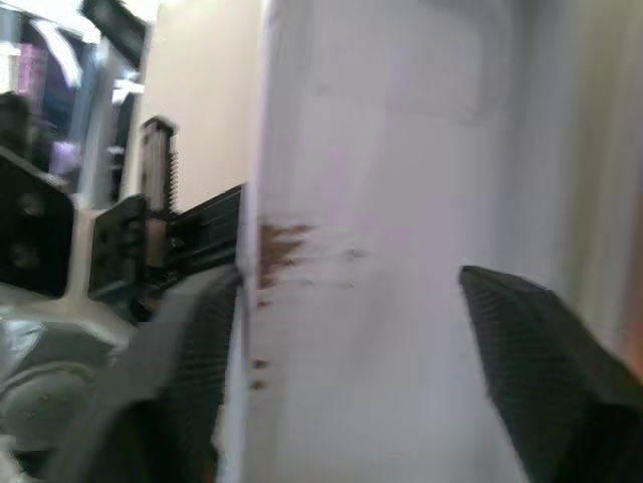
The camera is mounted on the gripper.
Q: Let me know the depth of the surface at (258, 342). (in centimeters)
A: Roughly 10.1 cm.
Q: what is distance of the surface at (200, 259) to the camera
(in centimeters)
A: Maybe 14.3 cm.
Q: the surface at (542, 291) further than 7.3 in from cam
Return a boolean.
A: False
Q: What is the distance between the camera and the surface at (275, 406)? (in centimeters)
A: 9.4 cm or so.
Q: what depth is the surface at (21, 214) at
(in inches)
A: The depth is 5.0 in.
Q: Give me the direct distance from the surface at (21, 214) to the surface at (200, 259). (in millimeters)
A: That's roughly 58 mm.
